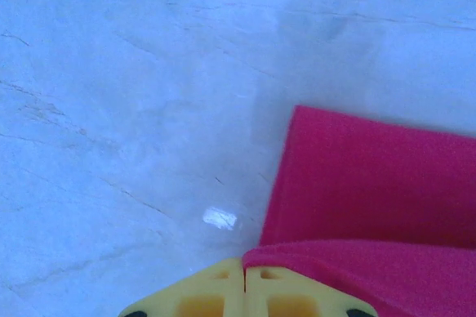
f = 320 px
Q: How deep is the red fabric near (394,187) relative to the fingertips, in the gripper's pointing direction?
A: It's 54 mm.
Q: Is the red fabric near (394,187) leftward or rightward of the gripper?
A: Right, judging by the image.
